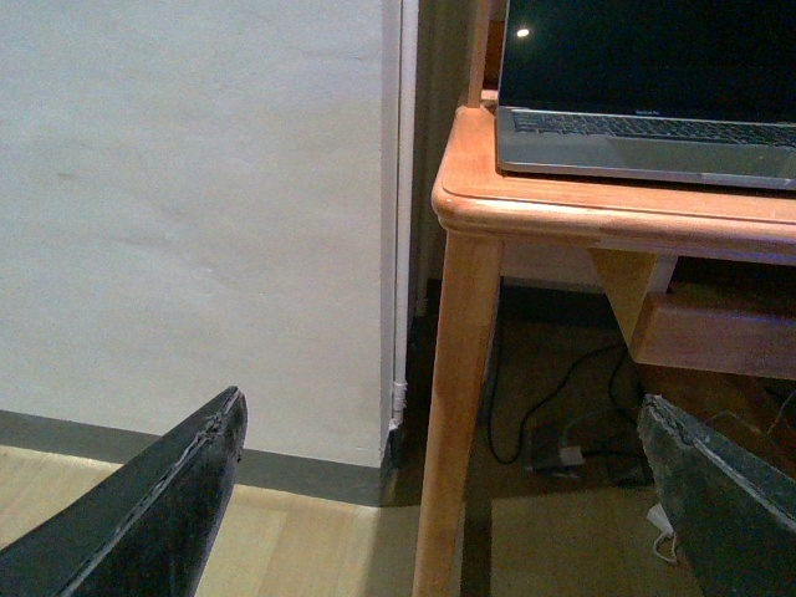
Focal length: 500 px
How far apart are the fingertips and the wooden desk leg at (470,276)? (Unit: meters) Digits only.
0.256
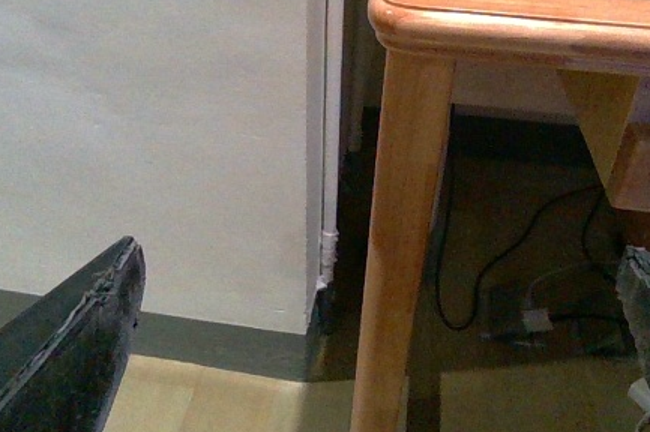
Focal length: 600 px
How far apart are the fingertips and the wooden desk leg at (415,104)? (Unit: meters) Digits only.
0.256
